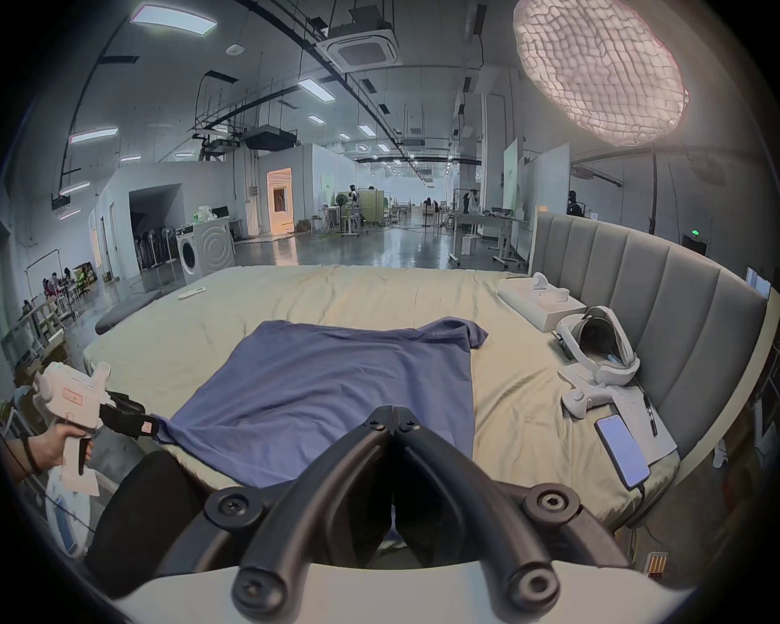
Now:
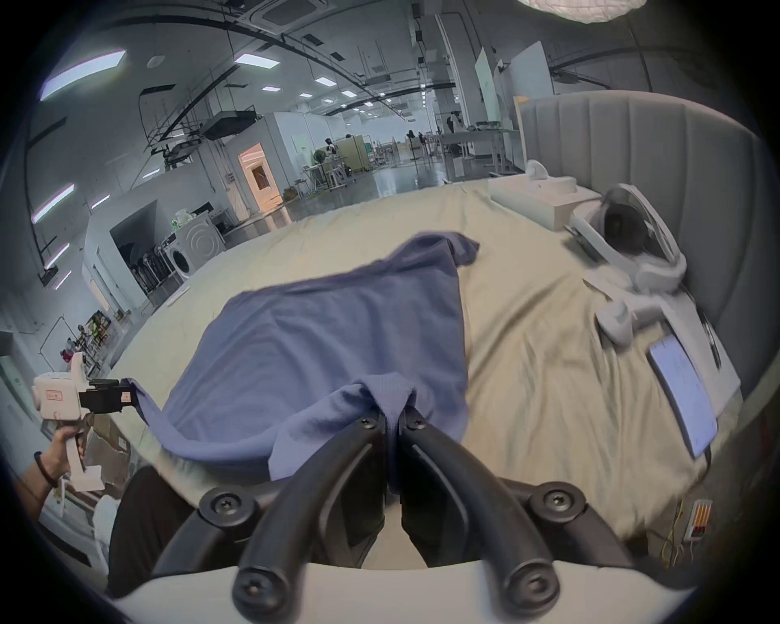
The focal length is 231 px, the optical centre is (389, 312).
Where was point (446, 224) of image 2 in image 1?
[462, 310]
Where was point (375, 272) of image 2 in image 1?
[408, 337]
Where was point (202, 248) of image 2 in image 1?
[213, 251]
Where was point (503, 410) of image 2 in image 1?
[498, 445]
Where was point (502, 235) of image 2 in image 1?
[503, 329]
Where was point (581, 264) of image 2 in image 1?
[559, 361]
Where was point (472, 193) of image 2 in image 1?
[483, 285]
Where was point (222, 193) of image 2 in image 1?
[241, 203]
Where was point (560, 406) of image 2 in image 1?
[532, 447]
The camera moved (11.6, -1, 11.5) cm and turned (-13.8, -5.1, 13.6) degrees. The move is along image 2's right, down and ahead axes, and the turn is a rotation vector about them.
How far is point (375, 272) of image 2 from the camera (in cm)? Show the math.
In image 1: (408, 337)
Lens distortion: small
Without the rotation = (408, 337) rotated by (13.8, 5.1, -13.6) degrees = (428, 274)
Disparity in x = 428 − 375 = 53 px
Pixels from centre = 428 − 389 = 39 px
Depth = (focal length × move right − pixels from centre × move ahead) ÷ disparity = (231 × 11.6 − 39 × 11.5) ÷ 53 = (2679.6 − 448.5) ÷ 53 = 2231.1 ÷ 53 = 42.1 cm
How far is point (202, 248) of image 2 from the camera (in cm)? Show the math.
In image 1: (213, 251)
Lens distortion: too large to triangulate
Estimated depth ≈ 212.2 cm
